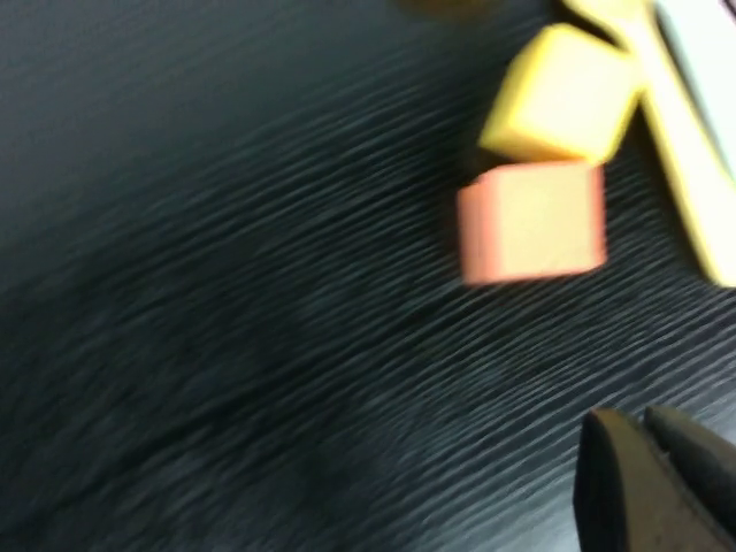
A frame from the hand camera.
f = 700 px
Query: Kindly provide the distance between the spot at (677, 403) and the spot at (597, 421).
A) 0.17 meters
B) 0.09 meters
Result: A)
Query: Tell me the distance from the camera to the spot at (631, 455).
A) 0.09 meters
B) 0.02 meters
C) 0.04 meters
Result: A)
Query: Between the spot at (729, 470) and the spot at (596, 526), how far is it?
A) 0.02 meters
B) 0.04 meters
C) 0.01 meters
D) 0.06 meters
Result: A)
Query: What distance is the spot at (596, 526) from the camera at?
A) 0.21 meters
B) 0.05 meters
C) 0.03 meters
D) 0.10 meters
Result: D)
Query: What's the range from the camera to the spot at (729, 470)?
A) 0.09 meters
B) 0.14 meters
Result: A)
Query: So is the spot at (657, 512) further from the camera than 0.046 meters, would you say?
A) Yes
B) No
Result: A)
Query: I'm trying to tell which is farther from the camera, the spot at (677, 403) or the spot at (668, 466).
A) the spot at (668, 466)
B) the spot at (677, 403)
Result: B)
